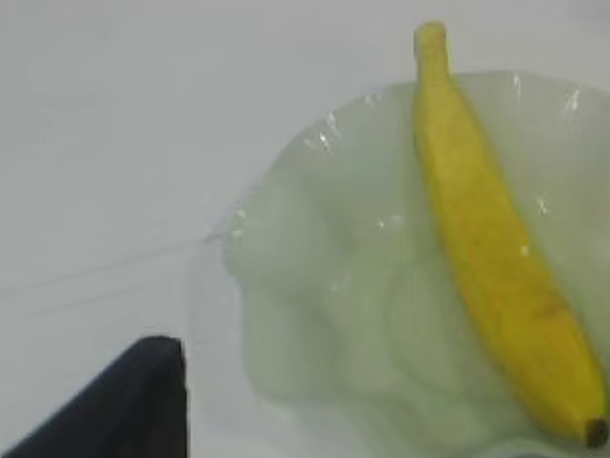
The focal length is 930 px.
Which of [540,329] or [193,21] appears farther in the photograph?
[193,21]

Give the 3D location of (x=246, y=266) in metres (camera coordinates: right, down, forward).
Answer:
(-0.025, 0.016, 0.410)

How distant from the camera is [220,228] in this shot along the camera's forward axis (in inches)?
19.44

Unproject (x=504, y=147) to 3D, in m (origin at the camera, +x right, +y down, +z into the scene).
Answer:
(0.097, -0.039, 0.450)

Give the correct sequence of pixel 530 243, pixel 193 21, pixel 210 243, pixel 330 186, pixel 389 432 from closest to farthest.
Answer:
pixel 389 432
pixel 530 243
pixel 330 186
pixel 210 243
pixel 193 21

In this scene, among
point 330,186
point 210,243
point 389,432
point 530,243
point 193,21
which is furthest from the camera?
point 193,21

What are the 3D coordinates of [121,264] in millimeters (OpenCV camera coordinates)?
(-93, 17, 489)

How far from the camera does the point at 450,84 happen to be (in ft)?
1.434

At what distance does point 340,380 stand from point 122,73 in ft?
0.931

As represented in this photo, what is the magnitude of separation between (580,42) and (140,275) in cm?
28.8

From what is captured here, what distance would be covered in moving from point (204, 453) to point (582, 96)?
23.5cm

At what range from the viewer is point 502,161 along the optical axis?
0.450 metres

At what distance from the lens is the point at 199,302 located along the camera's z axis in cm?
46.4

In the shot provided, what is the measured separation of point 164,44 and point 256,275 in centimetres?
25.4

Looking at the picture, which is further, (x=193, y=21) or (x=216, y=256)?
(x=193, y=21)

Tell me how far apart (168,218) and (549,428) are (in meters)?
0.237

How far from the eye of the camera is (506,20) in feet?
1.879

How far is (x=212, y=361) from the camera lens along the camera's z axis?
44.0 centimetres

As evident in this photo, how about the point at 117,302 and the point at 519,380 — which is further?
the point at 117,302

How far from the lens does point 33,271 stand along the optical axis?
1.624 ft

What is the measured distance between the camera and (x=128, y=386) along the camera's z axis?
0.345ft

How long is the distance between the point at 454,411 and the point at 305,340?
6.9cm

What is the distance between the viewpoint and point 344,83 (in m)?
0.557
